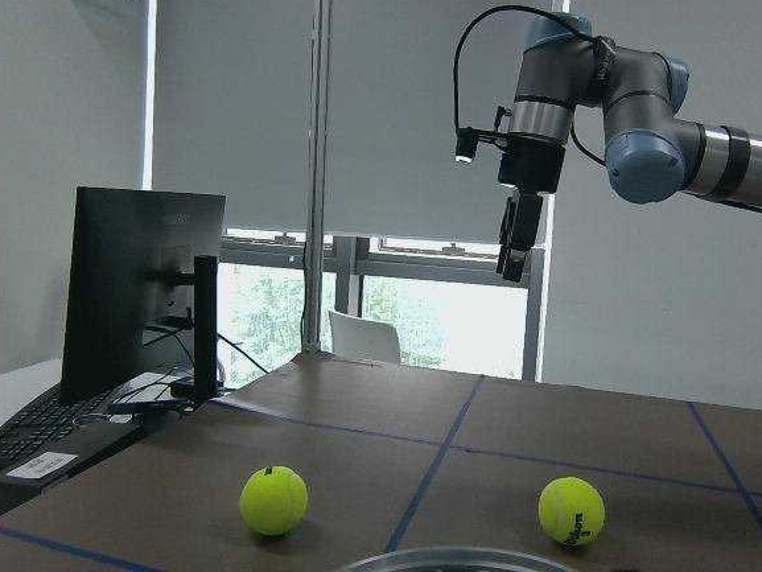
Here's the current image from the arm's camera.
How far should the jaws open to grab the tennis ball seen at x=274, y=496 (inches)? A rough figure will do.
3 inches
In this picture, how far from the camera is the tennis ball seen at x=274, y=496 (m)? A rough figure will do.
Estimated at 0.62 meters.
